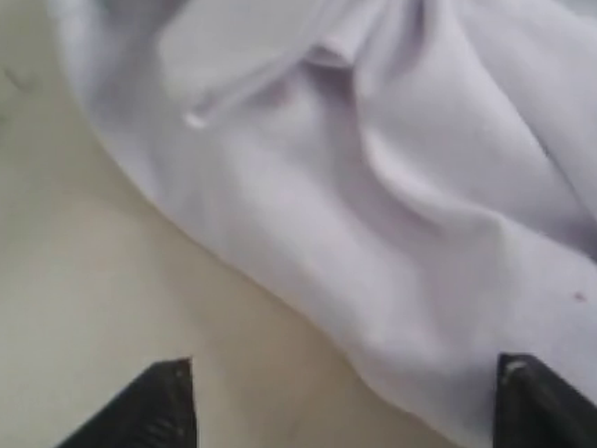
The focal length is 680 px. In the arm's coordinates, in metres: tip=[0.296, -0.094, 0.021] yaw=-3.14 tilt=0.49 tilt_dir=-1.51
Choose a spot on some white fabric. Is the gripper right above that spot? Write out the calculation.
White fabric: at (417, 124)
Where the gripper would land: (349, 385)
Error right in the image ~ 0.014 m
Error up in the image ~ 0.055 m
Image right, in the arm's axes = (cos(yaw), sin(yaw)) = (cos(-3.14), sin(-3.14)) = (-1.000, -0.002)
Image up, in the arm's axes = (-sin(yaw), cos(yaw)) = (0.002, -1.000)
Move = error right * image right + error up * image up = 0.014 * (-1.000, -0.002) + 0.055 * (0.002, -1.000) = (-0.014, -0.055) m
Target = tip + move = (0.296, -0.094) + (-0.014, -0.055) = (0.282, -0.149) m
Distance to move = sqrt((-0.014)**2 + (-0.055)**2) = 0.057 m
Lined up (within 0.02 m)? 0.057 >= 0.02, so no
